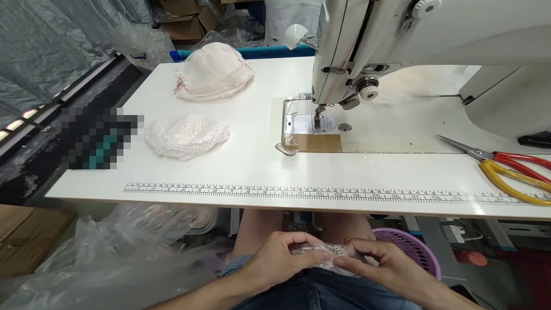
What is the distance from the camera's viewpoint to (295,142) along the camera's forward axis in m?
0.316

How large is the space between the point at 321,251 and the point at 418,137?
0.961ft

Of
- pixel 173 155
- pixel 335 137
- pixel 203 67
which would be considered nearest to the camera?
pixel 173 155

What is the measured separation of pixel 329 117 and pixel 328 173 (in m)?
0.159

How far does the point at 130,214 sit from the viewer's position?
2.291 ft

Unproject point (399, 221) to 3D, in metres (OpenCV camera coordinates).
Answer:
(0.652, 0.473, 0.924)

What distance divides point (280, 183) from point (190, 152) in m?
0.168

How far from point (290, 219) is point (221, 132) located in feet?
2.781

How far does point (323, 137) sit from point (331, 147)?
3.1 cm

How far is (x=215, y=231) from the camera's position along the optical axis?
0.875 m

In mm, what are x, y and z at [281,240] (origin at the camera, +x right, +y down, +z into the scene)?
(8, 150, 221)

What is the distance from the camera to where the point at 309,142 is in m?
0.314

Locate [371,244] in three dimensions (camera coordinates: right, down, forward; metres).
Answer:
(0.122, 0.153, 0.219)

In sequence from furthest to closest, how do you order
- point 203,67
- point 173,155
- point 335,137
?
point 203,67 → point 335,137 → point 173,155

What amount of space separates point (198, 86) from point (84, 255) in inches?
27.91

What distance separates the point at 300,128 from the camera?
1.105 ft

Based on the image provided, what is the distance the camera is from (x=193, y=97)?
391mm

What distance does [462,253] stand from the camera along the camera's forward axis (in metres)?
0.780

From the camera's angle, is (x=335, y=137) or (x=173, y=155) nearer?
(x=173, y=155)

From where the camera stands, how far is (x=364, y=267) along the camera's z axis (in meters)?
0.203

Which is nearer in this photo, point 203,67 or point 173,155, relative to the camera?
point 173,155

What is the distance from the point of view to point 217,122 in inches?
12.78
